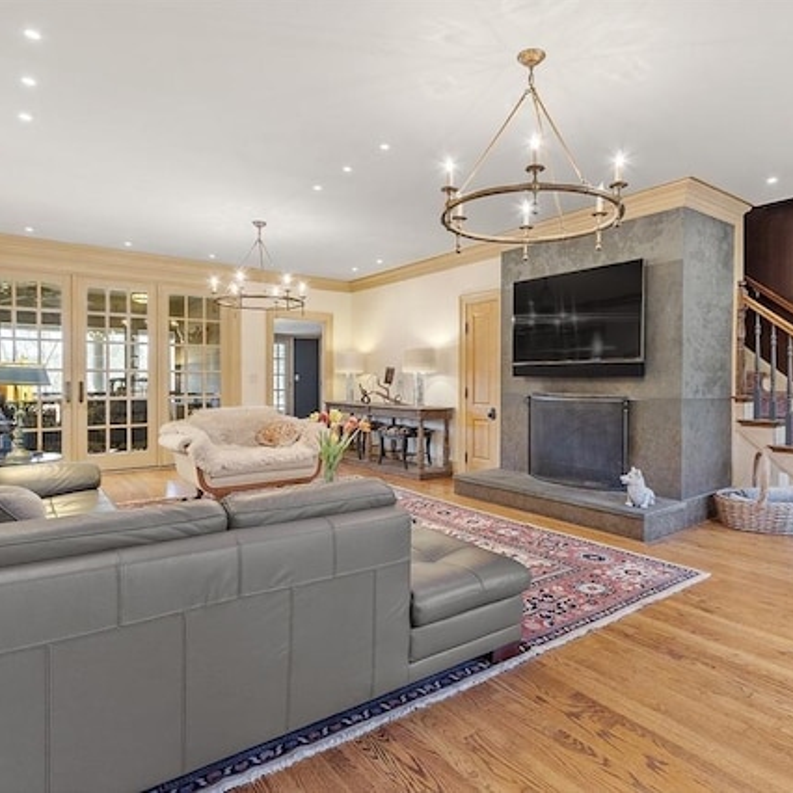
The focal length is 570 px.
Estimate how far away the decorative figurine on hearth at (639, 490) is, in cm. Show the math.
Edge pixels: (626, 472), (647, 508)
True size ≈ 31.5 cm
Apparent size = √((647 − 626)² + (508 − 472)²) = 42 px
Depth = focal length × true size ÷ apparent size = 570 × 31.5 ÷ 42 = 427.5 cm
